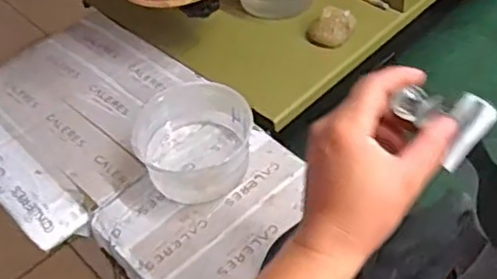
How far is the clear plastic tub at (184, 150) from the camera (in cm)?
65.1
